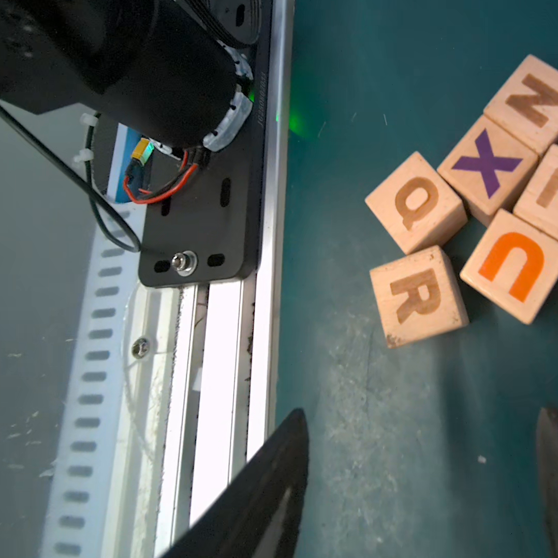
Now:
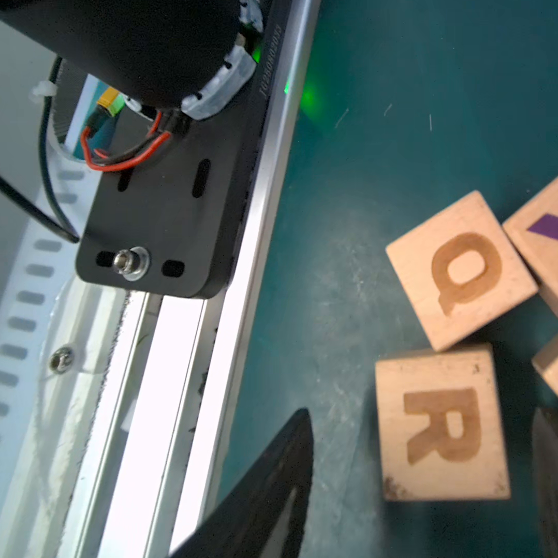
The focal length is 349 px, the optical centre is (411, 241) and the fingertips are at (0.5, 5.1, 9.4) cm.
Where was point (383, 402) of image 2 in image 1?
[378, 292]
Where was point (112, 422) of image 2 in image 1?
[186, 386]
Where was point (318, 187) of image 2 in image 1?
[312, 181]
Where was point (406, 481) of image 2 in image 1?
[399, 333]
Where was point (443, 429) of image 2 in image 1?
[417, 297]
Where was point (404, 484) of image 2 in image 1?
[398, 335]
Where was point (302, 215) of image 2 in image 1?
[304, 203]
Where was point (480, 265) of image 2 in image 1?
[425, 195]
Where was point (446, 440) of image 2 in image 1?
[420, 303]
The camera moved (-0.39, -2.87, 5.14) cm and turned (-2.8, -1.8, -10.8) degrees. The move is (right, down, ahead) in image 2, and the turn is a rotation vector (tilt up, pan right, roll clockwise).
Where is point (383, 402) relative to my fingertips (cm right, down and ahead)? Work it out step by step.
Same point in image 1: (378, 292)
Lens distortion: small
Corrected for the turn = (378, 292) rotated by (2.8, 1.8, 10.8) degrees = (382, 269)
Shift in y = 269 - 402 = -133 px
Pixels from centre = 269 - 241 = 28 px
Depth = (focal length · move down - pixels from centre · move ahead) / shift = (349 · (-2.87) - 28 · 5.14) / (-133) = (-1001.63 - 143.92) / (-133) = -1145.55 / (-133) = 8.6 cm
Right of the camera ≈ -0.7 cm
Down from the camera ≈ 3.7 cm
Offset = (right, down, depth) - fingertips = (-0.7, 3.7, 8.6) - (0.5, 5.1, 9.4) = (-1.2, -1.4, -0.8) cm
Between the fingers? maybe
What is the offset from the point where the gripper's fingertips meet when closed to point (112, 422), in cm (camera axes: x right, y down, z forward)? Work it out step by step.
Same point in image 1: (186, 386)
Lens distortion: small
Corrected for the turn = (186, 386) rotated by (2.8, 1.8, 10.8) degrees = (184, 322)
Shift in y = 322 - 422 = -100 px
Pixels from centre = 322 - 241 = 81 px
Depth = (focal length · move down - pixels from centre · move ahead) / shift = (349 · (-2.87) - 81 · 5.14) / (-100) = (-1001.63 - 416.34) / (-100) = -1417.97 / (-100) = 14.2 cm
Right of the camera ≈ -12.2 cm
Down from the camera ≈ 6.9 cm
Offset = (right, down, depth) - fingertips = (-12.2, 6.9, 14.2) - (0.5, 5.1, 9.4) = (-12.7, 1.8, 4.8) cm
Between the fingers? no
